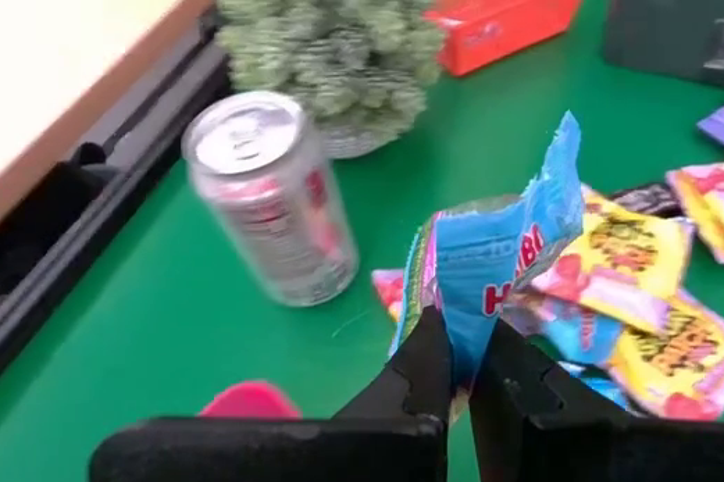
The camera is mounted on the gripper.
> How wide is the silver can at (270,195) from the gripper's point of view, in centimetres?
5.9 cm, roughly.
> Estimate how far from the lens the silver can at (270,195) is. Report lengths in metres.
Close to 0.201 m.
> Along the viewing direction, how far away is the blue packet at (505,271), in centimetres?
The depth is 8.1 cm.
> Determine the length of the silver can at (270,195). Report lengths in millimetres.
Estimated 128 mm.
